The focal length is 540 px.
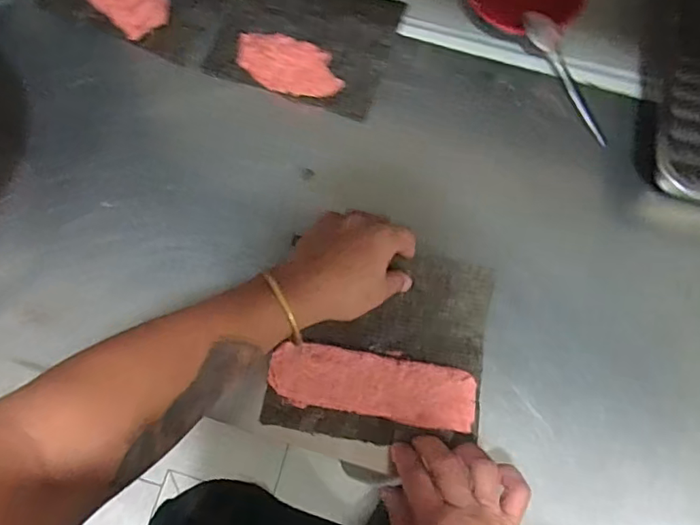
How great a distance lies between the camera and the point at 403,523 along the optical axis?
1.487 feet

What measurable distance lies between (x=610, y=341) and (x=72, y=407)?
1270mm

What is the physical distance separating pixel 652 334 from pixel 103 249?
119.4 centimetres

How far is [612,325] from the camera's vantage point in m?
1.297

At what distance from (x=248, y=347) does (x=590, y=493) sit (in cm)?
117.9

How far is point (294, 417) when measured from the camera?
500 mm

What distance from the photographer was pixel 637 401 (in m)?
1.276

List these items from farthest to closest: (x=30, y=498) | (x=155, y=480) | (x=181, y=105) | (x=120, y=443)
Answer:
(x=155, y=480) > (x=181, y=105) > (x=120, y=443) > (x=30, y=498)

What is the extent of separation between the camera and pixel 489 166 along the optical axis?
66.9cm

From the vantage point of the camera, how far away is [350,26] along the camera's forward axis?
63.5 cm

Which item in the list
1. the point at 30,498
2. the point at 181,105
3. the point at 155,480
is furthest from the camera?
the point at 155,480

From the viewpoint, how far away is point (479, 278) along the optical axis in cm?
53.7

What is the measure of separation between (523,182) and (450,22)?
210 millimetres

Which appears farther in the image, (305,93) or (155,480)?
(155,480)

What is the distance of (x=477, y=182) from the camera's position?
26.65 inches

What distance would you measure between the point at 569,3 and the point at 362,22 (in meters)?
0.231

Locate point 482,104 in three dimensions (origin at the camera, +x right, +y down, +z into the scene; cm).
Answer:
(15.4, -18.5, 64.1)

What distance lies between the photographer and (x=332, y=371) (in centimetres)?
50.8

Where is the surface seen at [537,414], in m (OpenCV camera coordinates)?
(0.449, 0.367, 1.332)

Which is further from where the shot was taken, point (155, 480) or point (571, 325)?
point (571, 325)

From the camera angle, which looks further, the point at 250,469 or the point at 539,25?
the point at 250,469

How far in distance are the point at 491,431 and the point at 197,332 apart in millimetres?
1160

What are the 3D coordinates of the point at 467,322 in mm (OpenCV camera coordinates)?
(115, 59, 540)
